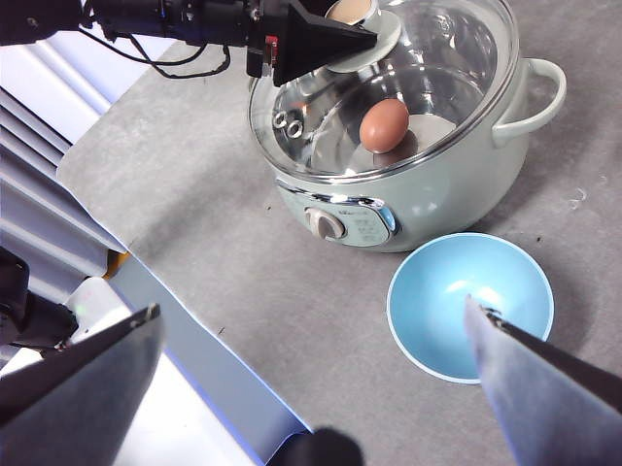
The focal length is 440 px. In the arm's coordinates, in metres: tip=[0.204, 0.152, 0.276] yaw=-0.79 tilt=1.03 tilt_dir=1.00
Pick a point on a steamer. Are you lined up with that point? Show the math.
Steamer: at (428, 195)
Where the gripper would land, going straight down: (433, 458)
Offset right in the picture ~ 0.035 m
Offset up in the picture ~ 0.167 m
Picture right, in the arm's axes = (cos(yaw), sin(yaw)) = (cos(-0.79), sin(-0.79)) = (0.704, -0.710)
Picture up, in the arm's axes = (-sin(yaw), cos(yaw)) = (0.710, 0.704)
Move = offset right * picture right + offset up * picture up = 0.035 * (0.704, -0.710) + 0.167 * (0.710, 0.704) = (0.143, 0.093) m
Target = tip + move = (0.204, 0.152) + (0.143, 0.093) = (0.347, 0.245) m
Distance to move = sqrt(0.143**2 + 0.093**2) = 0.171 m
Lined up (within 0.02 m)? 0.171 >= 0.02, so no
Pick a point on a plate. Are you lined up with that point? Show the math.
Plate: at (458, 292)
Where the gripper would land, going straight down: (433, 458)
Offset right in the picture ~ 0.043 m
Offset up in the picture ~ 0.125 m
Picture right, in the arm's axes = (cos(yaw), sin(yaw)) = (cos(-0.79), sin(-0.79)) = (0.704, -0.710)
Picture up, in the arm's axes = (-sin(yaw), cos(yaw)) = (0.710, 0.704)
Move = offset right * picture right + offset up * picture up = 0.043 * (0.704, -0.710) + 0.125 * (0.710, 0.704) = (0.119, 0.057) m
Target = tip + move = (0.204, 0.152) + (0.119, 0.057) = (0.323, 0.209) m
Distance to move = sqrt(0.119**2 + 0.057**2) = 0.132 m
Lined up (within 0.02 m)? 0.132 >= 0.02, so no
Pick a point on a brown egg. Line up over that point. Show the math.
Brown egg: at (384, 123)
Where the gripper would land, going straight down: (433, 458)
Offset right in the picture ~ 0.007 m (measured parallel to the ground, though from here the point appears left of the landing spot)
Offset up in the picture ~ 0.270 m
Picture right, in the arm's axes = (cos(yaw), sin(yaw)) = (cos(-0.79), sin(-0.79)) = (0.704, -0.710)
Picture up, in the arm's axes = (-sin(yaw), cos(yaw)) = (0.710, 0.704)
Move = offset right * picture right + offset up * picture up = 0.007 * (0.704, -0.710) + 0.270 * (0.710, 0.704) = (0.197, 0.185) m
Target = tip + move = (0.204, 0.152) + (0.197, 0.185) = (0.401, 0.337) m
Distance to move = sqrt(0.197**2 + 0.185**2) = 0.270 m
Already lined up (within 0.02 m)? 0.270 >= 0.02, so no
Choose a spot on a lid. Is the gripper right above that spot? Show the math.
Lid: at (458, 58)
Where the gripper would land, going straight down: (433, 458)
Offset right in the picture ~ 0.085 m
Offset up in the picture ~ 0.329 m
Picture right, in the arm's axes = (cos(yaw), sin(yaw)) = (cos(-0.79), sin(-0.79)) = (0.704, -0.710)
Picture up, in the arm's axes = (-sin(yaw), cos(yaw)) = (0.710, 0.704)
Move = offset right * picture right + offset up * picture up = 0.085 * (0.704, -0.710) + 0.329 * (0.710, 0.704) = (0.293, 0.171) m
Target = tip + move = (0.204, 0.152) + (0.293, 0.171) = (0.497, 0.323) m
Distance to move = sqrt(0.293**2 + 0.171**2) = 0.339 m
Lined up (within 0.02 m)? 0.339 >= 0.02, so no
